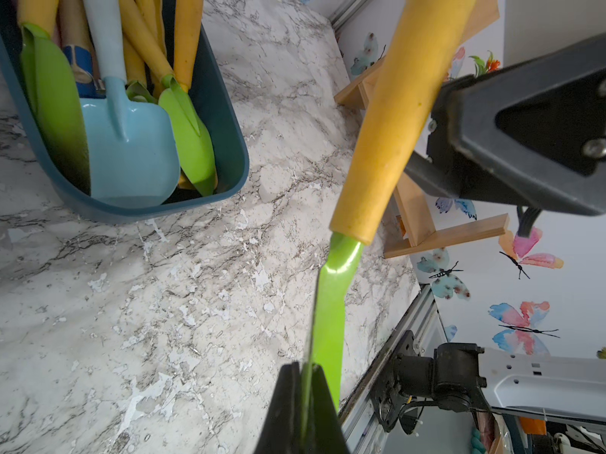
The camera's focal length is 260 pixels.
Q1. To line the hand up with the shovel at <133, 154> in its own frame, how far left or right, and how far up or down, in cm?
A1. 13.3 centimeters left and 4.8 centimeters up

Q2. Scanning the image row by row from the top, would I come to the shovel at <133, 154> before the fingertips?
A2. yes

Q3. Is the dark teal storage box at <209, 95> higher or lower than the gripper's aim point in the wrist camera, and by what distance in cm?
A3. 8.7 centimeters up

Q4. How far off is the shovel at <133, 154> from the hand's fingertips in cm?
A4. 20.6 centimeters

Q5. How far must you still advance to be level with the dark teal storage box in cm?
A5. 25.4 centimeters

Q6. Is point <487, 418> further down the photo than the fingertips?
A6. yes

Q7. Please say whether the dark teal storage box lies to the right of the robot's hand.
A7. no

